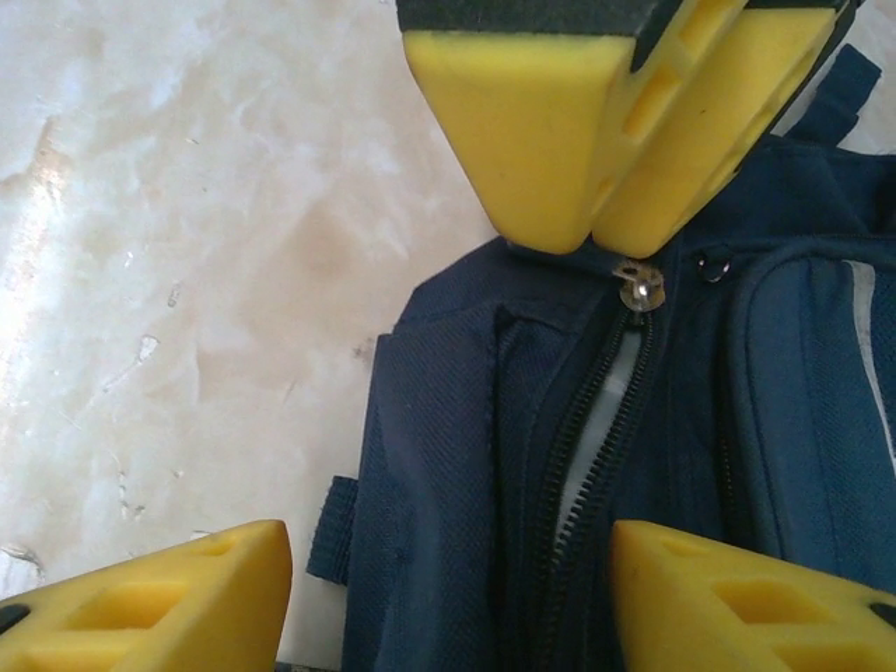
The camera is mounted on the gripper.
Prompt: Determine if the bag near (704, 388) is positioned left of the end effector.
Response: no

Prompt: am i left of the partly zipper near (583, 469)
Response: yes

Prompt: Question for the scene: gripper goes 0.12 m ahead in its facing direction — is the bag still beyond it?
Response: no

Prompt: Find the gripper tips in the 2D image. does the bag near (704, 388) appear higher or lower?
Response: The bag near (704, 388) is higher in the 2D image.

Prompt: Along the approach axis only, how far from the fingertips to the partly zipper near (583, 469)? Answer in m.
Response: Estimated 0.015 m.

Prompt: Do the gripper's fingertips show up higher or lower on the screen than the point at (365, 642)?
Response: The gripper's fingertips are higher in the image.

